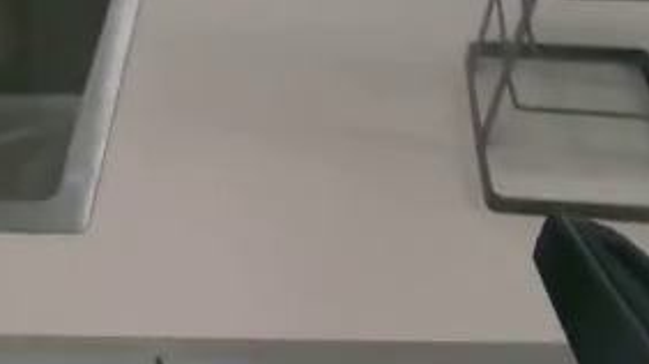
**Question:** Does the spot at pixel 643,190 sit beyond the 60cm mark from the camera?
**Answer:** no

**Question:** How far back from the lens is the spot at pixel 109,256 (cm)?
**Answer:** 38.3

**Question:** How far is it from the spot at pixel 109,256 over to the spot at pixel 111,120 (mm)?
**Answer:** 113

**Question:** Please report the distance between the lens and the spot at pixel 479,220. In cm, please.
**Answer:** 42.7

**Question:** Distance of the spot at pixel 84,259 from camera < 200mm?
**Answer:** no

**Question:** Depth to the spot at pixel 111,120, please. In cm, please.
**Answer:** 46.3

